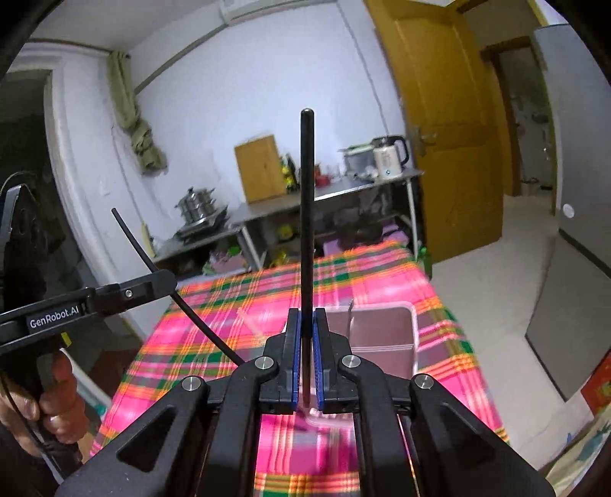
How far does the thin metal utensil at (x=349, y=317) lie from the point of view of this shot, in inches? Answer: 10.7 in
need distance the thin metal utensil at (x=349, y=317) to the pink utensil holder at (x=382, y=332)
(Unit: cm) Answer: 4.4 cm
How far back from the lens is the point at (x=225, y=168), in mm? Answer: 1594 mm
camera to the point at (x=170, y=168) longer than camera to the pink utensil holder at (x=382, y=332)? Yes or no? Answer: yes
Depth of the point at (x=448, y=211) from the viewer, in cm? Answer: 138.2 cm
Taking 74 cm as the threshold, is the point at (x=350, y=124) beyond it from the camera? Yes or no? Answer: yes
